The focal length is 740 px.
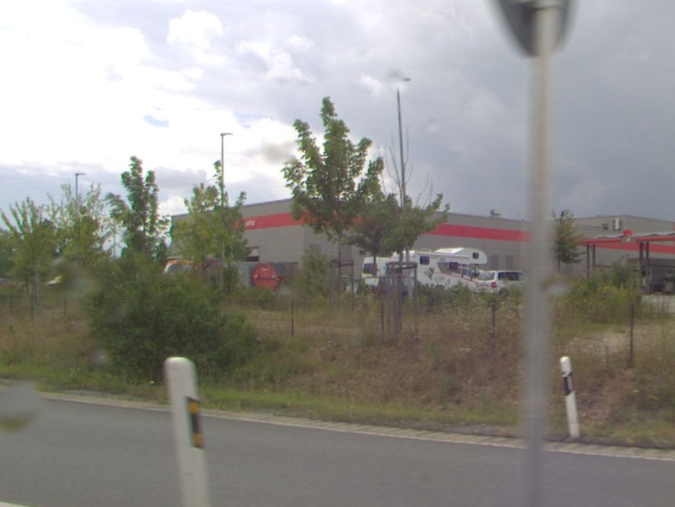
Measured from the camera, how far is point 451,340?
17.0m

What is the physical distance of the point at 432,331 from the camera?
17.1 m

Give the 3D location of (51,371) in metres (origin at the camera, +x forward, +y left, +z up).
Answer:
(20.99, 7.43, -3.02)

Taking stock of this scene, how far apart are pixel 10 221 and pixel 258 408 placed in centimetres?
2749

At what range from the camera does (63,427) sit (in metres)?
11.0

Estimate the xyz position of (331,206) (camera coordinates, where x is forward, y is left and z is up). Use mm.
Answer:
(23386, 112, 1390)

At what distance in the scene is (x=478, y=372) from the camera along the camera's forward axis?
14741 mm

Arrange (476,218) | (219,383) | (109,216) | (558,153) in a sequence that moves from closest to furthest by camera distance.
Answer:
(558,153) → (219,383) → (109,216) → (476,218)

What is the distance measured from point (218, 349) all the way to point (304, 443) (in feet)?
33.1

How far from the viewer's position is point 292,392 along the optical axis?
53.8 ft

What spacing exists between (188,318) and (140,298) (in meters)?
1.23

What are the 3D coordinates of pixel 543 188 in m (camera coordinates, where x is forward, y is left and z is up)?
(2.26, -0.64, 0.20)

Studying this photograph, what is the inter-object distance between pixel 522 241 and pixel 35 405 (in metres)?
65.1

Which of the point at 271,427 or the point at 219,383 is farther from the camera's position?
the point at 219,383

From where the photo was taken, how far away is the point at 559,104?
2.27 meters

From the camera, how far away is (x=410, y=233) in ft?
58.5

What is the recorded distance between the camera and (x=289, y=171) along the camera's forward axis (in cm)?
2356

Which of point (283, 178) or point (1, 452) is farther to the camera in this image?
point (283, 178)

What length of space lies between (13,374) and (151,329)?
3.90 metres

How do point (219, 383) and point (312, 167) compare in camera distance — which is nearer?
point (219, 383)

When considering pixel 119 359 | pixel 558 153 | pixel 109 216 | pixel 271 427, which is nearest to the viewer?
pixel 558 153

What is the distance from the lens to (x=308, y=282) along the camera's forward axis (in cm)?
2940

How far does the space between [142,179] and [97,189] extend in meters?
4.16
